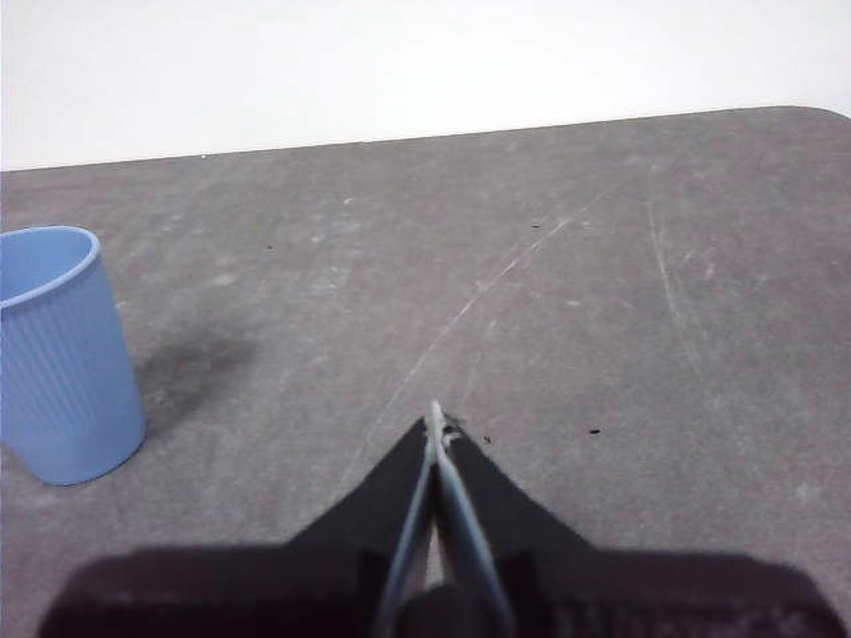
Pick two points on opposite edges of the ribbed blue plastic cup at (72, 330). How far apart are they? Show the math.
Real span ≈ 12.0 cm
Edges: (72, 227), (72, 483)
Span in the image = 483 - 227 = 256 px
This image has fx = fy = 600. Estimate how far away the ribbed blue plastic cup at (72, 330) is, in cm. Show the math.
Depth = focal length × real span / span in the image = 600 × 12.0 / 256 = 28.1 cm
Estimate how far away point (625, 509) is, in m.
0.254
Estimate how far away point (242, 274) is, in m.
0.461
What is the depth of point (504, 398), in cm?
31.8
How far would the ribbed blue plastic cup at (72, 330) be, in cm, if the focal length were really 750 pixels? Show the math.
Depth = focal length × real span / span in the image = 750 × 12.0 / 256 = 35.2 cm
